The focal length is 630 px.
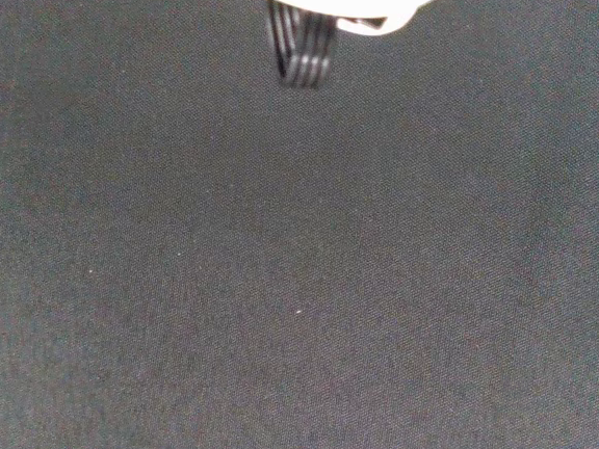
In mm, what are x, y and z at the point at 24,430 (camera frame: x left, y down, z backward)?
(98, 73, -227)

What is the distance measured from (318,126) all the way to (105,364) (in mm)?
113

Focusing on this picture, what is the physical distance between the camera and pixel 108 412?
8.90 inches

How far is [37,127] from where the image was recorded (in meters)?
0.23

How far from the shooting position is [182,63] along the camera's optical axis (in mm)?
226

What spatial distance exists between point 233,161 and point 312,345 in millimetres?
71

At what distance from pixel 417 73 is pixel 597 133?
65 millimetres

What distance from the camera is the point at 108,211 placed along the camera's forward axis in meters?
0.23

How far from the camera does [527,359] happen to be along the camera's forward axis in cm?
22.0

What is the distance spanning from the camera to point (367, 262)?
0.731ft

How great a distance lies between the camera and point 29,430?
22.7 cm

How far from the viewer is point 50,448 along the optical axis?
0.743 feet

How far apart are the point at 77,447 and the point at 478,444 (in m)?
0.14

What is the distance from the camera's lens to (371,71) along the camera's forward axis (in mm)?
223

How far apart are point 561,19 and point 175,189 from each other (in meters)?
0.15

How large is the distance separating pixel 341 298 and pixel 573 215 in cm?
8.5

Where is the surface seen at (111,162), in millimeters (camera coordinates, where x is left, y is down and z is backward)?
(67, -22, -227)

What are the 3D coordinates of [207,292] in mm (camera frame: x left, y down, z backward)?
(33, 24, -225)
